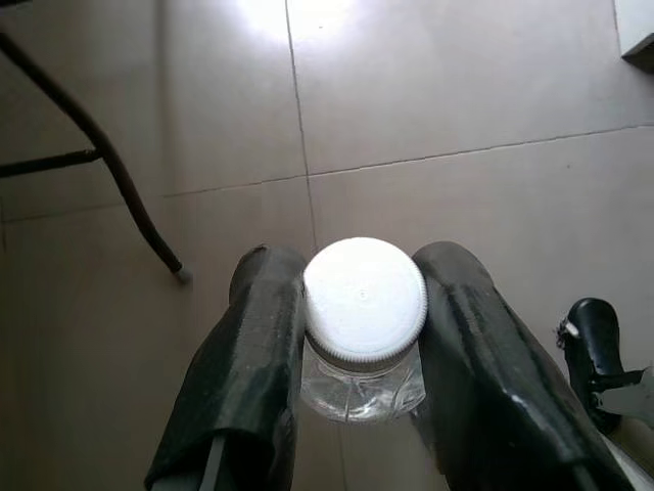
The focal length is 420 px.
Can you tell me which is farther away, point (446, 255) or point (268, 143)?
Point (268, 143)
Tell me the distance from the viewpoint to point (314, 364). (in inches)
3.8 inches
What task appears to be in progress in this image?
The gripper appears to be grasping and holding a clear bottle or jar.
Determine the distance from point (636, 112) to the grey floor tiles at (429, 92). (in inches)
12.5 inches
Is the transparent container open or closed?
The container is closed.
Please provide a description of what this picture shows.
The picture shows two black gripper fingers holding a clear container with a white lid above a grey tiled floor, with a dark, bent metal leg visible on the left and a black object on the right.
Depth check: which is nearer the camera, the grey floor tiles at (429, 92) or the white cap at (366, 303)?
The white cap
